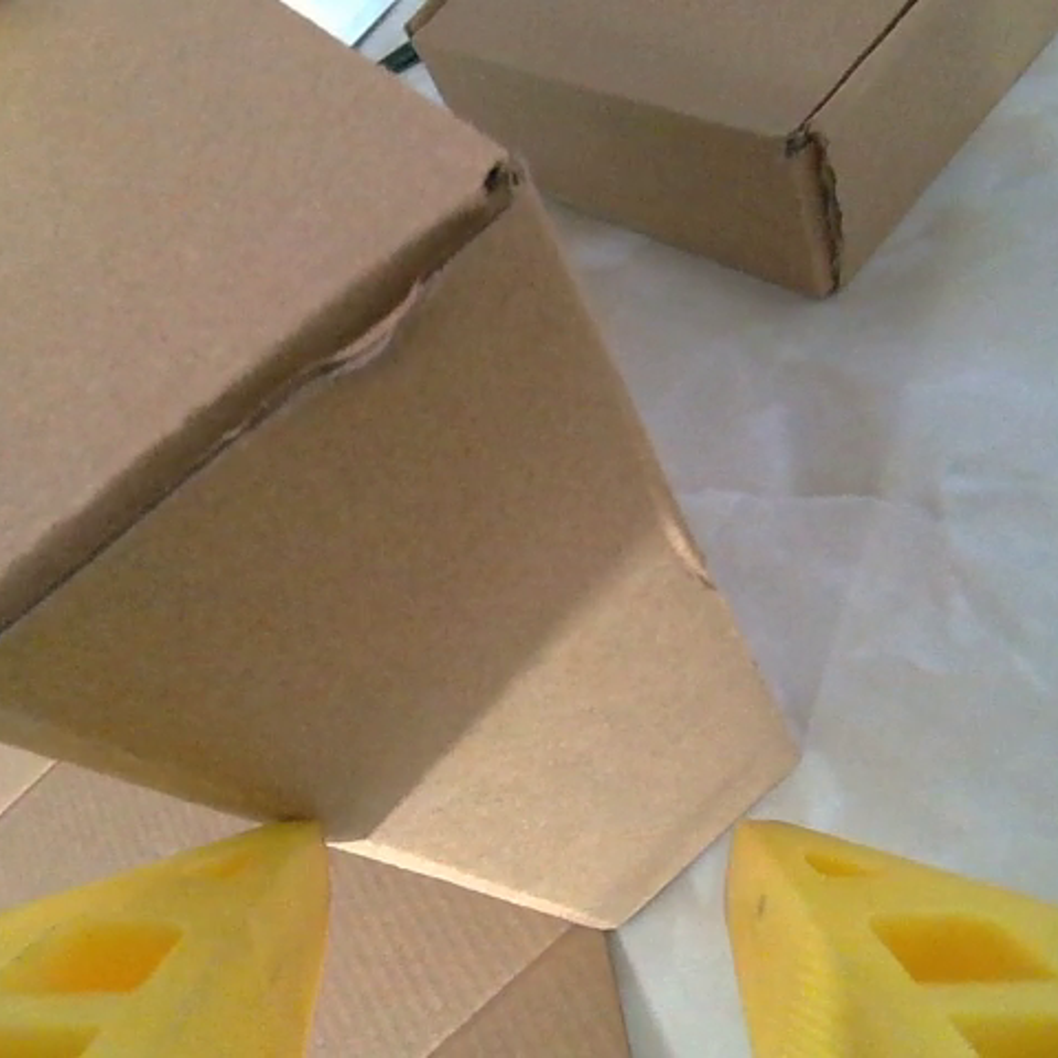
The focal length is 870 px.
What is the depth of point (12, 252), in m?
0.075
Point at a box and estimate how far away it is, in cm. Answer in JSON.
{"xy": [305, 530], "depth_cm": 6.5}
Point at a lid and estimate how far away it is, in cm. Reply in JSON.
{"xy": [148, 203], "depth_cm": 7.1}
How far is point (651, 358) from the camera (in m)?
0.236
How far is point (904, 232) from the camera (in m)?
0.219
